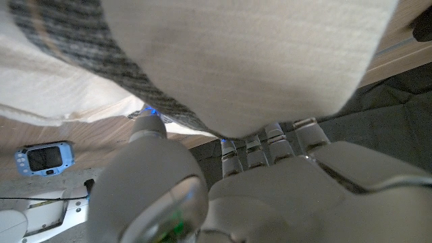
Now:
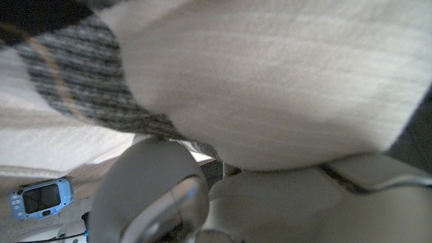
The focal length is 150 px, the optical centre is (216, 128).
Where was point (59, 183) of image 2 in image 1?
[60, 146]
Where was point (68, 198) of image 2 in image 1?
[70, 161]
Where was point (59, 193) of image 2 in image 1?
[61, 155]
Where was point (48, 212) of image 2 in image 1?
[52, 171]
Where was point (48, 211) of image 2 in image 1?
[52, 171]
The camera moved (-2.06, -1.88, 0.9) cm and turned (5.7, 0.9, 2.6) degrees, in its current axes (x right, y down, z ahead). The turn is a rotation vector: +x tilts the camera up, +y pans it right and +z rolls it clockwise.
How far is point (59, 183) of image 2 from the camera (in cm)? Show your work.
In image 1: (60, 146)
Lens distortion: small, but non-square pixels can throw off triangulation
Depth by eye ≈ 29.6 cm
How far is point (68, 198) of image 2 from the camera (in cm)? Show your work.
In image 1: (70, 161)
Lens distortion: small, but non-square pixels can throw off triangulation
Depth by eye ≈ 30.2 cm
